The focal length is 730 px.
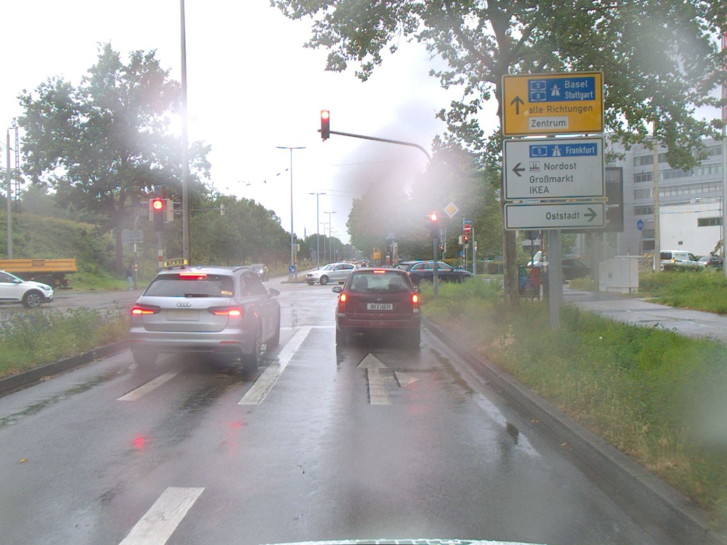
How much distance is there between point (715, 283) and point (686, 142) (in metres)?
11.7

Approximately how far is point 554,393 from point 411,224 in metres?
7.20

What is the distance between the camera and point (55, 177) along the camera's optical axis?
7134cm

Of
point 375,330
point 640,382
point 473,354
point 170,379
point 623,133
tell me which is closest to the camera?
point 640,382

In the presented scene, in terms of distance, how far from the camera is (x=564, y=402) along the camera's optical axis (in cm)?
750

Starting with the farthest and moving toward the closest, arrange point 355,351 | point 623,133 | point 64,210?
1. point 64,210
2. point 623,133
3. point 355,351

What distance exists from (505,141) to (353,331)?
183 inches

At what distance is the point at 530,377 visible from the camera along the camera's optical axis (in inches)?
353

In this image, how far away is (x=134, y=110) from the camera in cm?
6690

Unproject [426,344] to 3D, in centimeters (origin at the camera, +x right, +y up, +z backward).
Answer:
(124, -135, -1436)

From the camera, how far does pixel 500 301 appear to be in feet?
47.6

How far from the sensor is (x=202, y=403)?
10.3 meters

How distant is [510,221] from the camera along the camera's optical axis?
1438cm

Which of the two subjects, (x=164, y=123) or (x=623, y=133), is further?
(x=164, y=123)

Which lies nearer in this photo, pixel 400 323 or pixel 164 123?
pixel 400 323

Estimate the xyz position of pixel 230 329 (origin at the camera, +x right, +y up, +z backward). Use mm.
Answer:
(-1873, -772, -10360)

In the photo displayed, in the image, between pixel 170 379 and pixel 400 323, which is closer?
pixel 170 379

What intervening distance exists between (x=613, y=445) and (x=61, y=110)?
70132mm

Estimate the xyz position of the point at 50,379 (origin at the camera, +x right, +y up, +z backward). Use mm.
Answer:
(-4140, -1348, -9783)

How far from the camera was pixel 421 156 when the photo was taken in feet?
47.7

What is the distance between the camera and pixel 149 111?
238 feet

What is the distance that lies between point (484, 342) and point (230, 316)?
189 inches

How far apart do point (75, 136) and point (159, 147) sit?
325 inches
